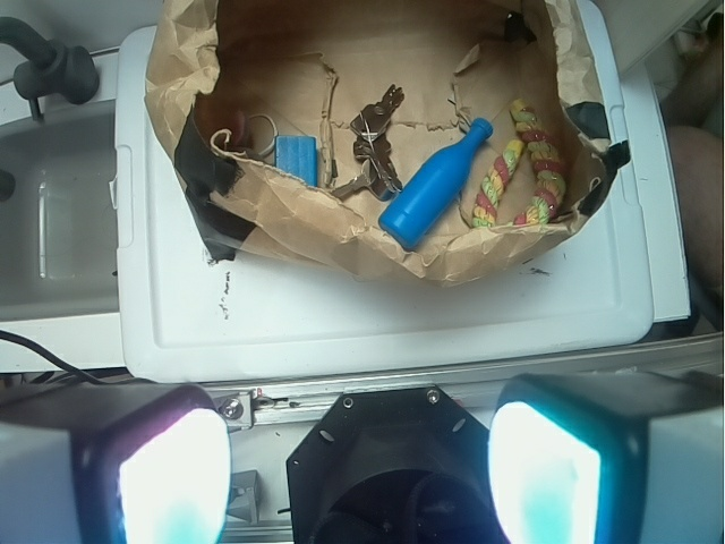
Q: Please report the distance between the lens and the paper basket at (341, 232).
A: 0.162 metres
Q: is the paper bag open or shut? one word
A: Open
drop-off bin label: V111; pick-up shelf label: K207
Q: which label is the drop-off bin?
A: The drop-off bin is labelled V111.
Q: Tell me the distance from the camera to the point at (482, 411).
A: 0.276 metres
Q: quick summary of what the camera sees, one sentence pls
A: A brown paper bag patched with black tape sits open on a white plastic lid next to a grey sink, holding a few small items, with the gripper at the bottom of the frame.
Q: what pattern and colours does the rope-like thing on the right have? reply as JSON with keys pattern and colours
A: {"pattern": "twisted", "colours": ["red", "yellow", "green"]}
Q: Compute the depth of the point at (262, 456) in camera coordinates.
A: 0.278 metres
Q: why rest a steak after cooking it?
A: So it keeps its juices
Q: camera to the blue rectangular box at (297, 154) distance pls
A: 0.264 metres
